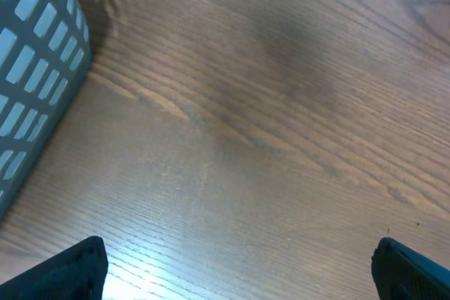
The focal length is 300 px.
Input: Say whether the grey plastic lattice basket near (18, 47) is left of the gripper. Reply YES or NO.
Output: YES
Input: The grey plastic lattice basket: how far in front of the fingers, along the direction the hand points in centimeters?
Output: 13.3 centimeters
